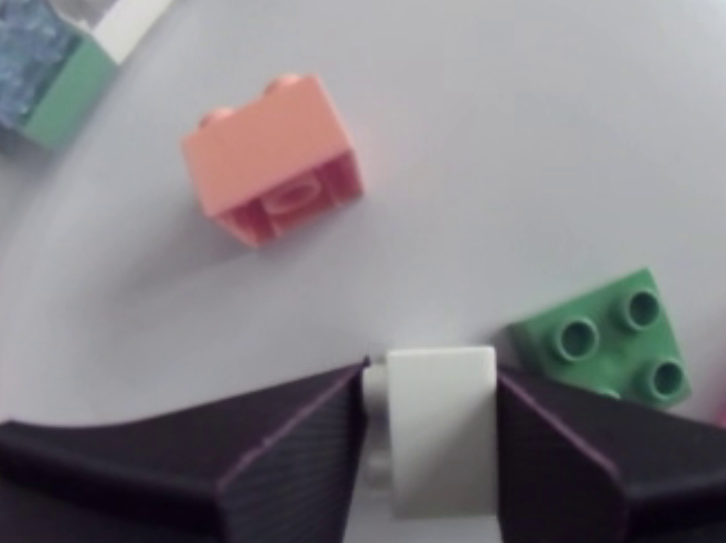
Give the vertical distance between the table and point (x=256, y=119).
~0.031 m
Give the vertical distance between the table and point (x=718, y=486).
~0.079 m
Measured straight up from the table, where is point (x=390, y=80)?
~0.000 m
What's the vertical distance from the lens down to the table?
~0.119 m
